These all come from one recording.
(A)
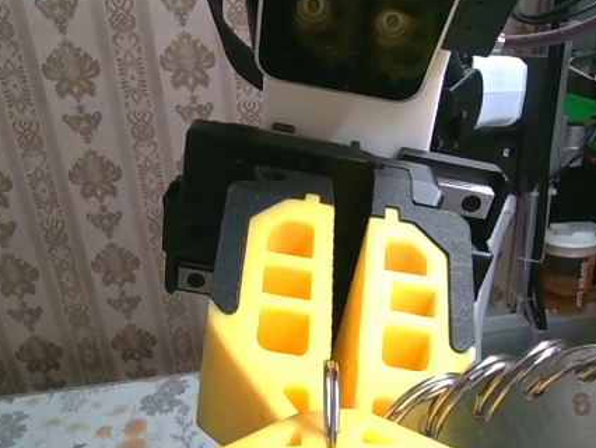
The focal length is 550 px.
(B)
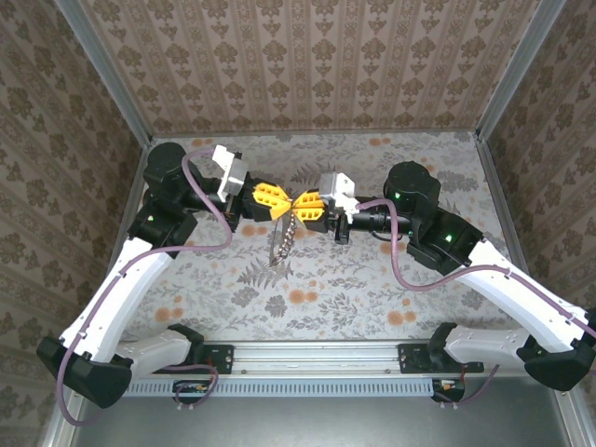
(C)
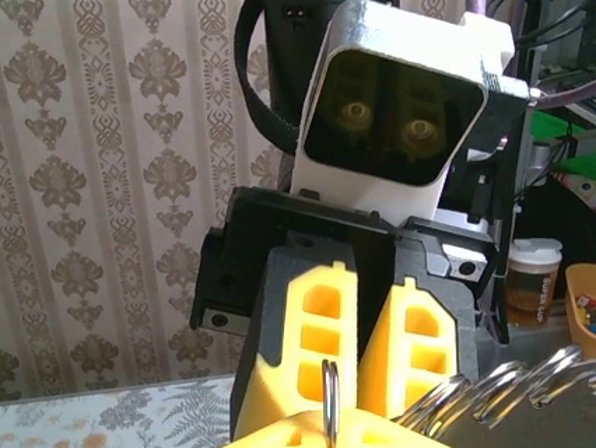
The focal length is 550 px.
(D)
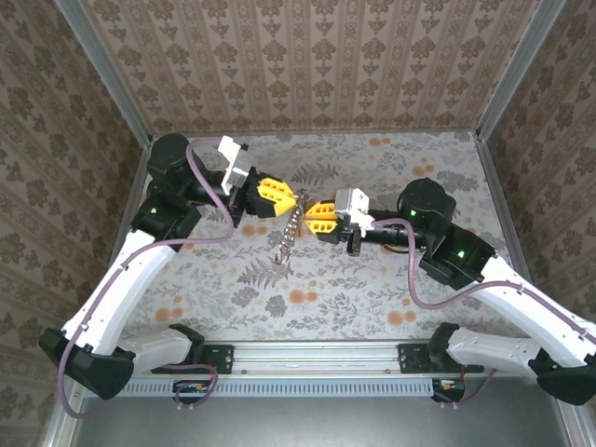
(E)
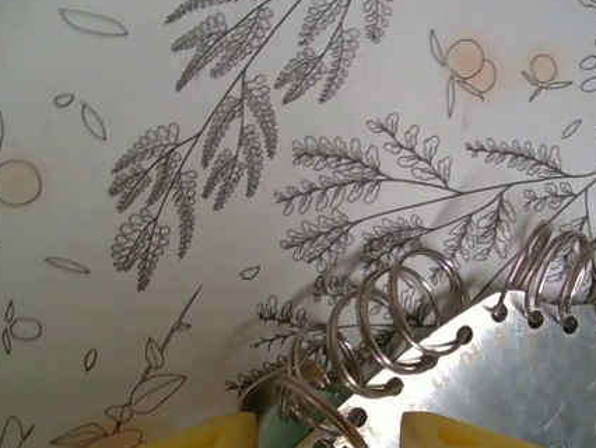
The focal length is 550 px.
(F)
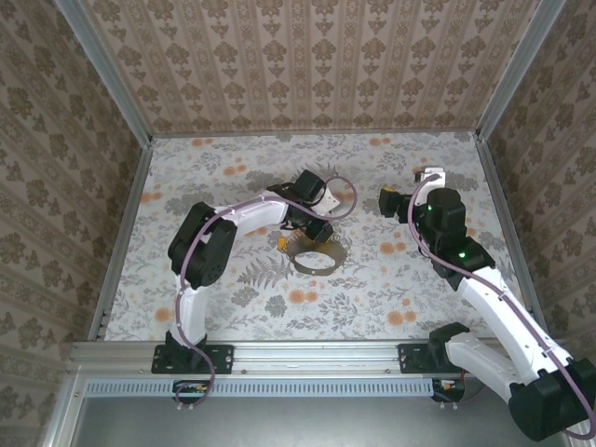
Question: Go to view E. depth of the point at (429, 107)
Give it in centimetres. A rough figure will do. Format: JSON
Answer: {"value_cm": 12}

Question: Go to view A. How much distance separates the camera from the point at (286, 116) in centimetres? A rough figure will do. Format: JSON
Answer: {"value_cm": 16}

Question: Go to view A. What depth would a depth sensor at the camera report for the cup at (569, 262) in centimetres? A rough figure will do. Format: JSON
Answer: {"value_cm": 83}

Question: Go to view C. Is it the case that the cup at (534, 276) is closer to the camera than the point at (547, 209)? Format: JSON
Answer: {"value": true}

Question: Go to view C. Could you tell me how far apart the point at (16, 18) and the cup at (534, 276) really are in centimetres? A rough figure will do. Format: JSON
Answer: {"value_cm": 79}

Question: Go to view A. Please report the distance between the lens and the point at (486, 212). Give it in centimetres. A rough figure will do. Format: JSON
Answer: {"value_cm": 17}

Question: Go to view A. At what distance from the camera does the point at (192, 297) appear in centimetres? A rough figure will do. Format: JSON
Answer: {"value_cm": 82}

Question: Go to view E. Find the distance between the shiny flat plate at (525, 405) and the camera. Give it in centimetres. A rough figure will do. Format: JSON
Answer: {"value_cm": 13}

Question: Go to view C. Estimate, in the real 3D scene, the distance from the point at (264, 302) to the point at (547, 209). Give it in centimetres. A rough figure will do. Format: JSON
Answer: {"value_cm": 120}

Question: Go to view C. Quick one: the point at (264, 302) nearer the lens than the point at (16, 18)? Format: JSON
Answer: {"value": true}

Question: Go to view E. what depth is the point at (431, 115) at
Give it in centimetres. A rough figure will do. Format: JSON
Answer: {"value_cm": 12}

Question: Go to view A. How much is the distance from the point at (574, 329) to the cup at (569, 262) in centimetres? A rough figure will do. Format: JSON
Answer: {"value_cm": 10}

